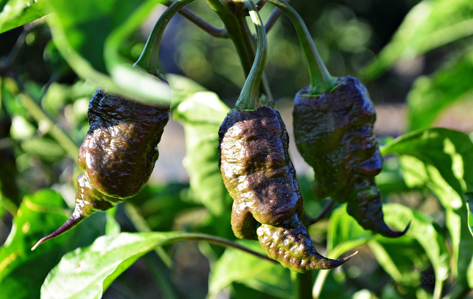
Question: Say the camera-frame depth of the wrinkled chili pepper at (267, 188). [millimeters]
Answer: About 204mm from the camera.

